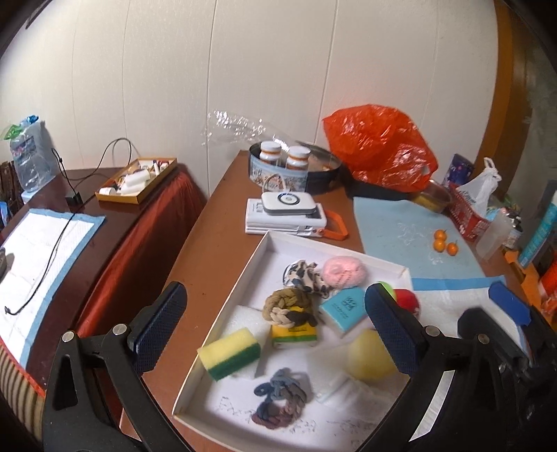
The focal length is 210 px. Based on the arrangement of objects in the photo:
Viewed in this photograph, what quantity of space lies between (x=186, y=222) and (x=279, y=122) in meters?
0.498

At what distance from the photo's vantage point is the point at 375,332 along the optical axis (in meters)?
0.209

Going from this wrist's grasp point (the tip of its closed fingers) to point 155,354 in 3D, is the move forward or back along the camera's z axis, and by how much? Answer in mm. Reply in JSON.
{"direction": "back", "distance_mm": 63}

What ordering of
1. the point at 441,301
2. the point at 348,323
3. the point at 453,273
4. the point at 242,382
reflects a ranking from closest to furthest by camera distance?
the point at 242,382, the point at 348,323, the point at 441,301, the point at 453,273

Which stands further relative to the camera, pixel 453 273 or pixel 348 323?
pixel 453 273

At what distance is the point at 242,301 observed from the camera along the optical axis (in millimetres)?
281

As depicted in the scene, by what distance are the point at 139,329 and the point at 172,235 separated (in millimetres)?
661

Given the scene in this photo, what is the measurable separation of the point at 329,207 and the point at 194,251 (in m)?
0.324

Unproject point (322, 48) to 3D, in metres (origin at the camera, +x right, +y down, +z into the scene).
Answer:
(0.148, -0.569, 0.495)

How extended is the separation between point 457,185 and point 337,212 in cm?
54.3

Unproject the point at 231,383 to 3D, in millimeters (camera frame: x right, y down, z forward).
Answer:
(-51, 179, 193)

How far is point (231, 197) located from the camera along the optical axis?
0.487 metres

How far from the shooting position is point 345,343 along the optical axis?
0.241 metres

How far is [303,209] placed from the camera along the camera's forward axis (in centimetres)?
38.3

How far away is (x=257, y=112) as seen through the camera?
65.4cm

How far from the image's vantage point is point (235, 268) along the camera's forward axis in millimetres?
332

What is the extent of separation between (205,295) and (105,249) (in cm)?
33.7

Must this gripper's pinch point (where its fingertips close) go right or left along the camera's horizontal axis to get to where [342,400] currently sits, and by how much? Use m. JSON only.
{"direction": "right", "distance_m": 0.067}

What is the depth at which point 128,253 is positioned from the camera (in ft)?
1.426

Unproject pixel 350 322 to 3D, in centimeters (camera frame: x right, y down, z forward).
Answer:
(9.5, 12.2, 24.3)

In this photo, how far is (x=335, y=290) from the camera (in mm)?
287

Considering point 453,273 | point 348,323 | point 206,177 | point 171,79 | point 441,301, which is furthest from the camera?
point 206,177

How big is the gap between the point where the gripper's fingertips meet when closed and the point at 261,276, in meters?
0.199

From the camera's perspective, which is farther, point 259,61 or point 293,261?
point 259,61

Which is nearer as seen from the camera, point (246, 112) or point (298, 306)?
point (298, 306)

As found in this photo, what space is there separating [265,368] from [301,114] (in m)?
0.708

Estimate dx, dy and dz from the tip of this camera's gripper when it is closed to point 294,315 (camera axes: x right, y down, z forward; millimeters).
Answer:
(21, 68, 102)
